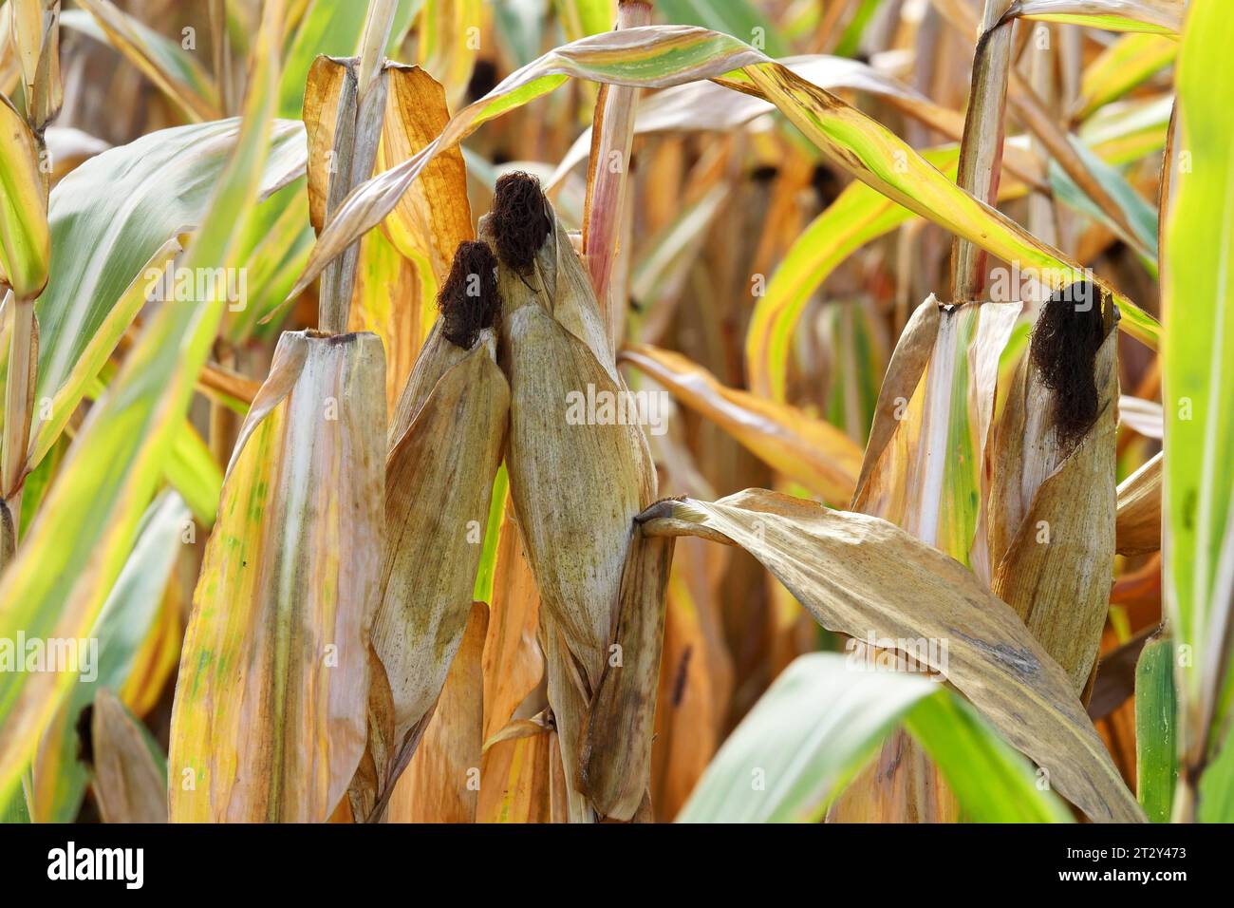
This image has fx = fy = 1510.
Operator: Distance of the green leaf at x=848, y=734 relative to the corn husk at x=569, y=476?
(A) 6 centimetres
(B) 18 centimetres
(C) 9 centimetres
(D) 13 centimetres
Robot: B
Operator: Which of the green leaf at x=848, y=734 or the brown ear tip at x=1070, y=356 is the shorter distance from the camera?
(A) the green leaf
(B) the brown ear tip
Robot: A
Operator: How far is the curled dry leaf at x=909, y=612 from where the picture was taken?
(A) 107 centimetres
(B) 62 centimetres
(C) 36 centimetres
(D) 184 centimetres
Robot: B
